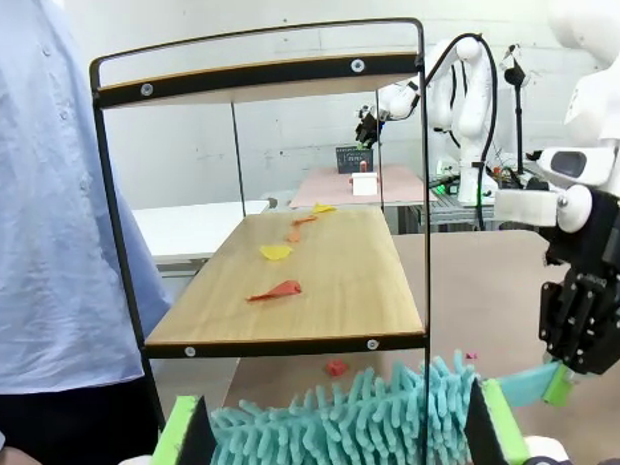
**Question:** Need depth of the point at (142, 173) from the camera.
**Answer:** 250.8 centimeters.

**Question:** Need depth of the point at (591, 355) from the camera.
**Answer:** 33.2 centimeters.

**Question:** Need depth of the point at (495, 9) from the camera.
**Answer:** 329.5 centimeters.

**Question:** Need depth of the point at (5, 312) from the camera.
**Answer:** 40.0 centimeters.

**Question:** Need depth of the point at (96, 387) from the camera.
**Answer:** 50.8 centimeters.

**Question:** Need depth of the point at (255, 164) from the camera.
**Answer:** 363.2 centimeters.

